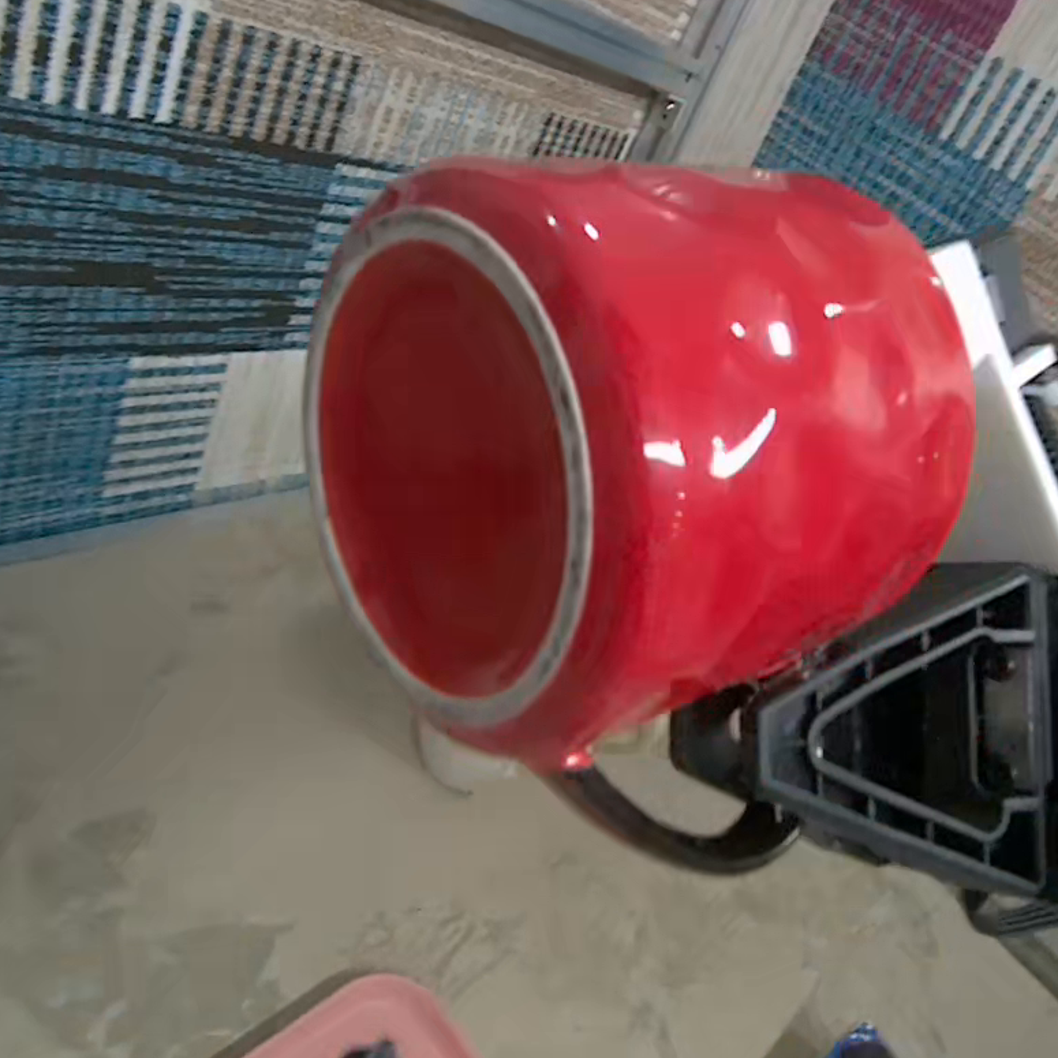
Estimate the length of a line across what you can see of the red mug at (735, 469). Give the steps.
Actual size ≈ 10.7 cm
Opposite edges: (309, 458), (968, 475)
Size in the image = √((968 − 309)² + (475 − 458)²) = 659 px
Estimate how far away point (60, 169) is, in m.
0.484
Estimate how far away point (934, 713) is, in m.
0.204
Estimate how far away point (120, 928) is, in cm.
41.9
